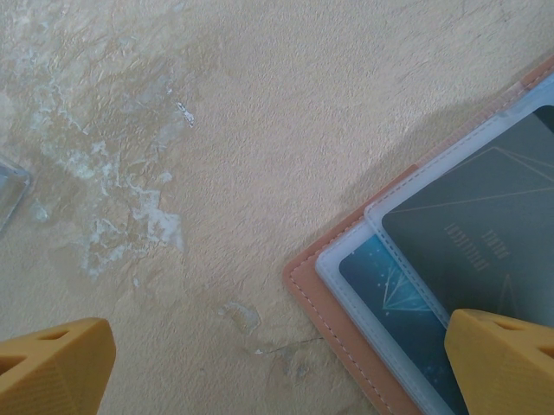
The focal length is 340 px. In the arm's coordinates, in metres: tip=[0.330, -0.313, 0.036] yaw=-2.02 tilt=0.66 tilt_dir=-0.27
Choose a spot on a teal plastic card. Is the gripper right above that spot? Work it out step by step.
Teal plastic card: pixel (394, 298)
Going straight down, the gripper lands at: (284, 318)
Offset right in the image ≈ 0.034 m
Offset up in the image ≈ 0.008 m
Image right, in the arm's axes = (cos(yaw), sin(yaw)) = (cos(-2.02), sin(-2.02)) = (-0.434, -0.901)
Image up, in the arm's axes = (-sin(yaw), cos(yaw)) = (0.901, -0.434)
Move = offset right × image right + offset up × image up = 0.034 × (-0.434, -0.901) + 0.008 × (0.901, -0.434) = (-0.008, -0.034) m
Target = tip + move = (0.330, -0.313) + (-0.008, -0.034) = (0.322, -0.347) m
Length of the move = √((-0.008)² + (-0.034)²) = 0.035 m
Lined up (within 0.02 m)? 0.035 ≥ 0.02, so no
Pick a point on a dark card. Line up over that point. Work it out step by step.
Dark card: pixel (485, 234)
Going straight down, the gripper lands at: (284, 318)
Offset right in the image ≈ 0.060 m
Offset up in the image ≈ 0.026 m
Image right, in the arm's axes = (cos(yaw), sin(yaw)) = (cos(-2.02), sin(-2.02)) = (-0.434, -0.901)
Image up, in the arm's axes = (-sin(yaw), cos(yaw)) = (0.901, -0.434)
Move = offset right × image right + offset up × image up = 0.060 × (-0.434, -0.901) + 0.026 × (0.901, -0.434) = (-0.003, -0.065) m
Target = tip + move = (0.330, -0.313) + (-0.003, -0.065) = (0.327, -0.378) m
Length of the move = √((-0.003)² + (-0.065)²) = 0.065 m
Already lined up (within 0.02 m)? 0.065 ≥ 0.02, so no
